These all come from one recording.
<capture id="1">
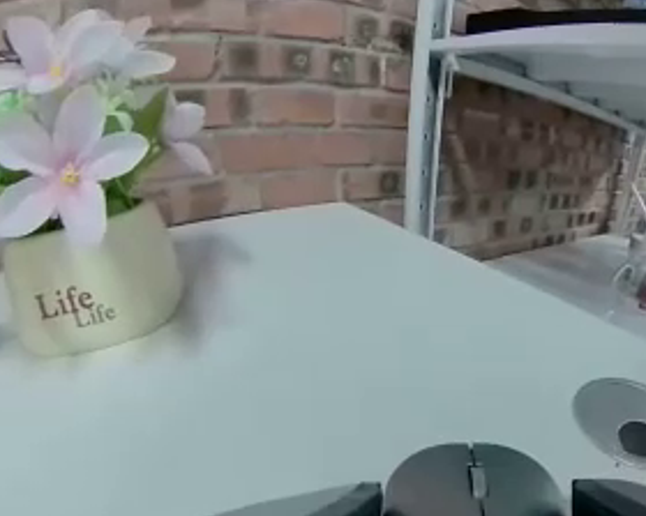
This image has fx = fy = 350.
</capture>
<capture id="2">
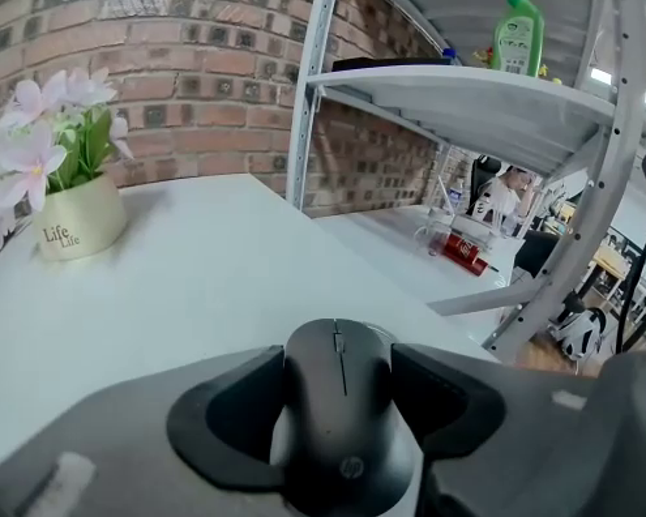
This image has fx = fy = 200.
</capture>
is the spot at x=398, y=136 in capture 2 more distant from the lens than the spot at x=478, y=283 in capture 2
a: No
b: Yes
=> b
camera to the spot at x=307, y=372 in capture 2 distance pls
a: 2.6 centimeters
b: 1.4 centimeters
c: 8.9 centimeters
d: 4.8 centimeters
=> c
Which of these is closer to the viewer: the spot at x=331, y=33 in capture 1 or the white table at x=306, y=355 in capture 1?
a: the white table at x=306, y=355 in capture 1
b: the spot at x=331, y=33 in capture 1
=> a
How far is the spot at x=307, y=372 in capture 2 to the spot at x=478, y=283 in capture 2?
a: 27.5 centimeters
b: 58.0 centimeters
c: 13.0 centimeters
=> b
